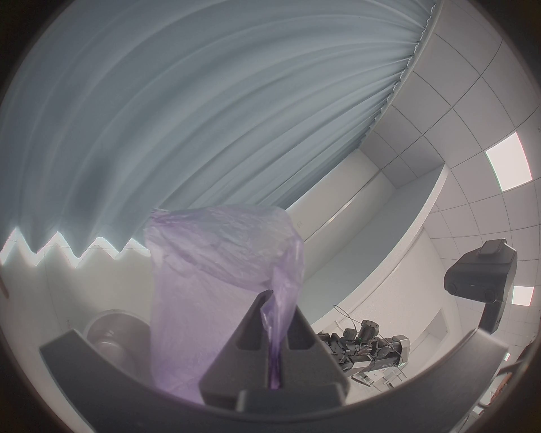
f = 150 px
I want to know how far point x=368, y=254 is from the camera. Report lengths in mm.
About 1384 millimetres.
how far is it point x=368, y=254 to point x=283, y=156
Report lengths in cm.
About 135.7 centimetres.
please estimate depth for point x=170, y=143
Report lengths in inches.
About 15.1 inches.
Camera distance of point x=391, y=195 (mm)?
About 2214 millimetres.
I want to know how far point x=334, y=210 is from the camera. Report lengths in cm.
About 231.0 centimetres.
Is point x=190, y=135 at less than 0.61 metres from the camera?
Yes.
